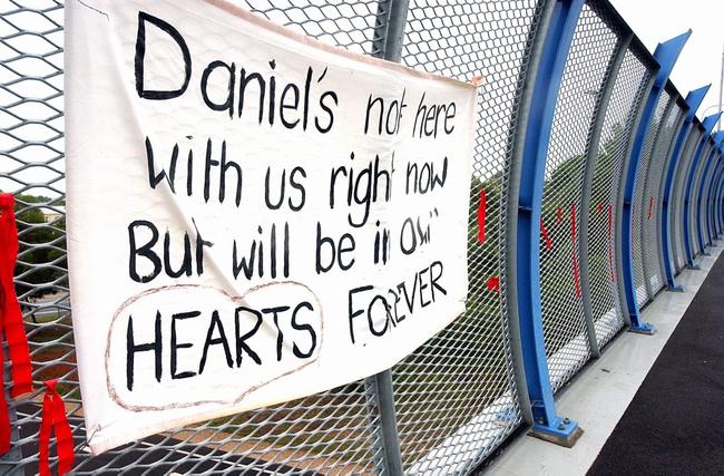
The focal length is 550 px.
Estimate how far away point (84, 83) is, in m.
1.635
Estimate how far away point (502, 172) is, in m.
3.146
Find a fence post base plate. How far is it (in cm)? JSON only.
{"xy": [558, 433], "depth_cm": 335.0}
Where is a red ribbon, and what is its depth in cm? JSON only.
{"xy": [575, 250], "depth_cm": 414.5}
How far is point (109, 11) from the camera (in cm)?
165.1
